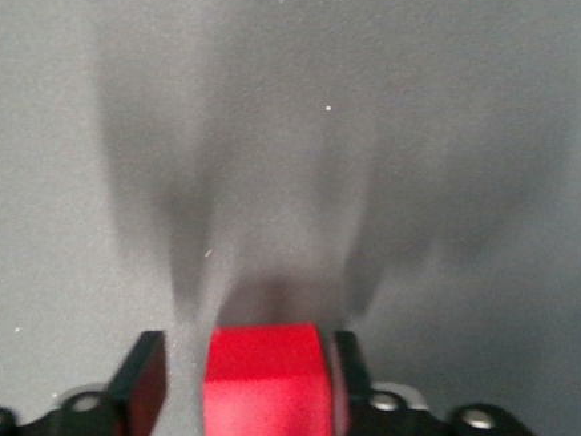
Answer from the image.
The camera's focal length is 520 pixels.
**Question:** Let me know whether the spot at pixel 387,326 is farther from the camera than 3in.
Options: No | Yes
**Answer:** Yes

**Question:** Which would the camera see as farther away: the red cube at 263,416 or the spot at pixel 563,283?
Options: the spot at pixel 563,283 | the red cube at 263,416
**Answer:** the spot at pixel 563,283

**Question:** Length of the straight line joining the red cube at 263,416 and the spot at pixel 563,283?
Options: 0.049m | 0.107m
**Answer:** 0.107m

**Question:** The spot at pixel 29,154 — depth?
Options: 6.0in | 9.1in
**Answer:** 6.0in

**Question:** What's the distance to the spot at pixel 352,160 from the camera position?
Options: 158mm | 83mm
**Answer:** 158mm

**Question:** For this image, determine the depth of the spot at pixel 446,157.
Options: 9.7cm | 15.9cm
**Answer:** 15.9cm

